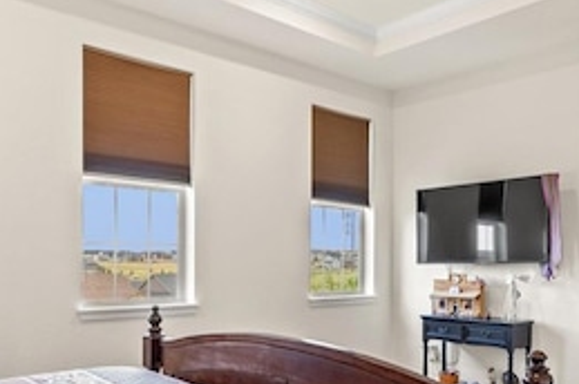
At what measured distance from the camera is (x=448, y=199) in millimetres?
5140

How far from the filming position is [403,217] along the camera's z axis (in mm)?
5693

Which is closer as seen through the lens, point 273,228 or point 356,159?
point 273,228

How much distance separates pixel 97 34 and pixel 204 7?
0.71 metres

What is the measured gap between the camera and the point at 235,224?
443 centimetres

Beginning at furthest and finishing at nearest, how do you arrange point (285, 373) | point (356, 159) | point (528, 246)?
1. point (356, 159)
2. point (528, 246)
3. point (285, 373)

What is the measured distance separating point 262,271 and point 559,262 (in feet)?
7.54

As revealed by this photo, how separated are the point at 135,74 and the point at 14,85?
32.1 inches

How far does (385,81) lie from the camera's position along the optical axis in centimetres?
560

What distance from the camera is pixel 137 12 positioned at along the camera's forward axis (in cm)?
408

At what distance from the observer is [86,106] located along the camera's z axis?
12.5 feet

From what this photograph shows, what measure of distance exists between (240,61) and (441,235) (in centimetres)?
224

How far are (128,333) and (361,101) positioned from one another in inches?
121

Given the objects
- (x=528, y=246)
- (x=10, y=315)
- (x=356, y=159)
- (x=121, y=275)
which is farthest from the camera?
(x=356, y=159)

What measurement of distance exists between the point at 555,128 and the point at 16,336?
163 inches

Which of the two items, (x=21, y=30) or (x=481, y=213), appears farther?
(x=481, y=213)

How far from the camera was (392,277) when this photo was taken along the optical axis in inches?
223

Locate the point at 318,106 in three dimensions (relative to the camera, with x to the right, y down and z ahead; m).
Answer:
(0.24, -0.71, 5.22)

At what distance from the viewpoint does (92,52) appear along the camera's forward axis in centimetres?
388

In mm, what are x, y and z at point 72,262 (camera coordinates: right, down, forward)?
(-1344, 452, 3588)

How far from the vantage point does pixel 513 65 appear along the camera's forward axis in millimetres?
5038

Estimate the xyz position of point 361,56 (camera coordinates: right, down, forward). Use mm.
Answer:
(572, -1059, 4944)

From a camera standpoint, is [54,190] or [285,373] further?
[54,190]
